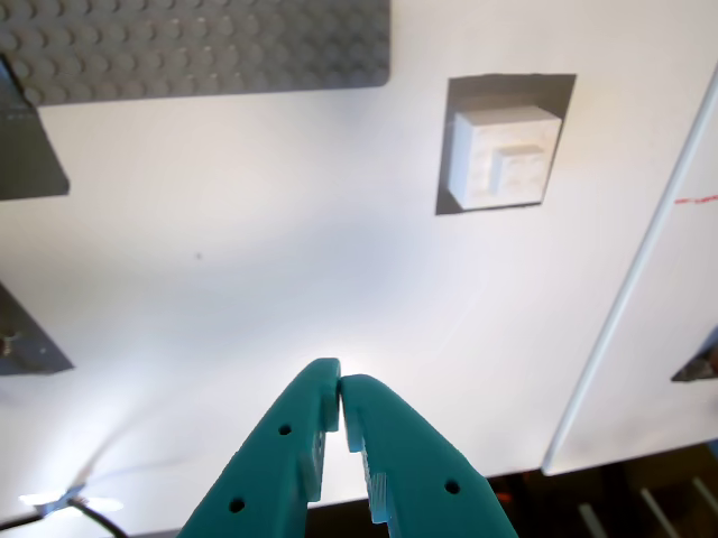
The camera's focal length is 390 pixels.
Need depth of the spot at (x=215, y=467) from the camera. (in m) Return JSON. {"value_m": 0.275}
